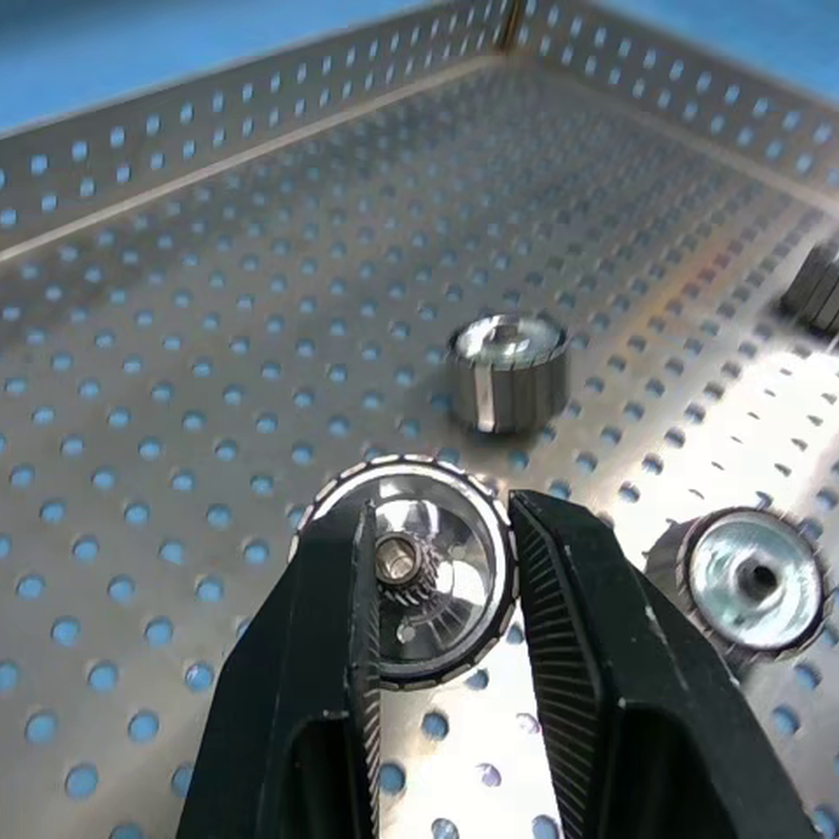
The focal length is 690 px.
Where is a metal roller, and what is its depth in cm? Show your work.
Location: (509, 380)
Edges: (450, 374), (567, 374)
Span in pixels = 567 − 450 = 117 px
Real span ≈ 3.8 cm
Depth = focal length × real span / span in pixels = 690 × 3.8 / 117 = 22.4 cm
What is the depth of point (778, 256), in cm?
31.3
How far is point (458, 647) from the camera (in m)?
0.100
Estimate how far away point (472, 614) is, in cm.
10.0
